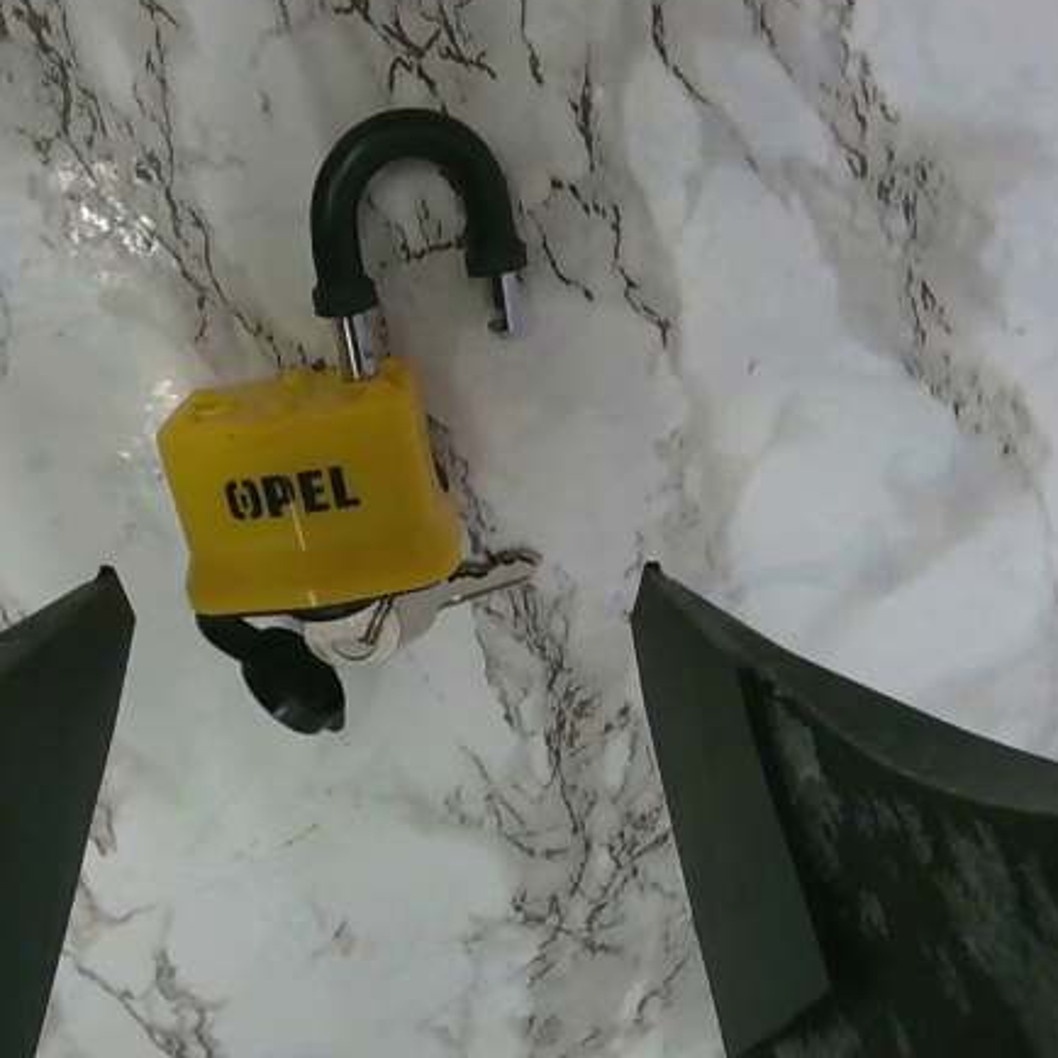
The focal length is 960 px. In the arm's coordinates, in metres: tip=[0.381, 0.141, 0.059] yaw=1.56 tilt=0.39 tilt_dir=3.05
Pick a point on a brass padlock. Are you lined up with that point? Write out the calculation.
Brass padlock: at (315, 510)
Spot straight below the gripper: (376, 561)
Error right in the image ≈ -0.009 m
Error up in the image ≈ 0.008 m
Image right, in the arm's axes = (cos(yaw), sin(yaw)) = (cos(1.56), sin(1.56)) = (0.011, 1.000)
Image up, in the arm's axes = (-sin(yaw), cos(yaw)) = (-1.000, 0.011)
Move = error right × image right + error up × image up = -0.009 × (0.011, 1.000) + 0.008 × (-1.000, 0.011) = (-0.008, -0.009) m
Goal = tip + move = (0.381, 0.141) + (-0.008, -0.009) = (0.373, 0.132) m
Distance to move = √((-0.008)² + (-0.009)²) = 0.012 m
Lined up (within 0.02 m)? 0.012 < 0.02, so yes
